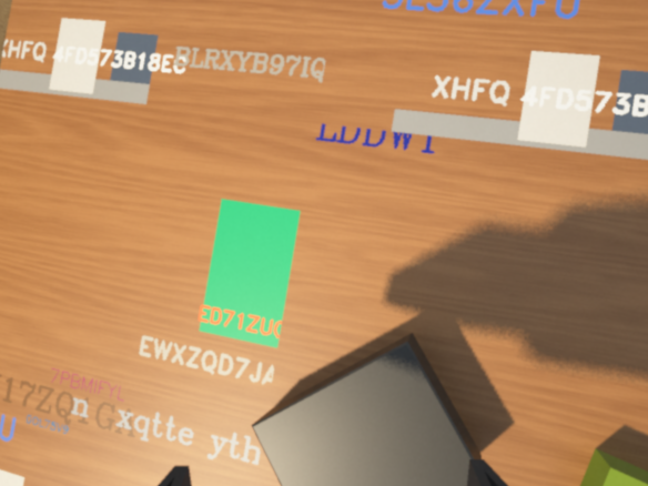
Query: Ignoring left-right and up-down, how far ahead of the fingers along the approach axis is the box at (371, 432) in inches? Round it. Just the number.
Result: 2
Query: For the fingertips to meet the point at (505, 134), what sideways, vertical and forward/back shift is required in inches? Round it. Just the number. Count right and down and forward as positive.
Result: 3, -3, 4
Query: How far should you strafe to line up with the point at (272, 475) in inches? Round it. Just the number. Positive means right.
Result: -1
